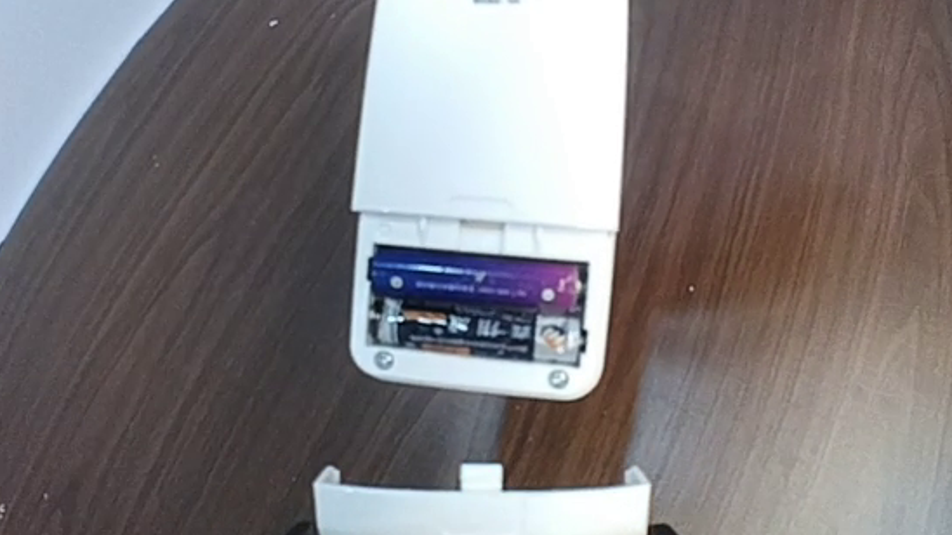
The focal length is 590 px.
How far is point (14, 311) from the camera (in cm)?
35.6
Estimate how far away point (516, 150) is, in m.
0.113
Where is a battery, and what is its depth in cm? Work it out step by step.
Position in the image: (400, 271)
Edge pixels: (368, 270), (585, 289)
Size in the image = sqrt((585 - 368)**2 + (289 - 270)**2) = 218 px
Real size ~ 4.4 cm
Depth = focal length * real size / size in the image = 590 * 4.4 / 218 = 11.9 cm
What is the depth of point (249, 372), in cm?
28.7
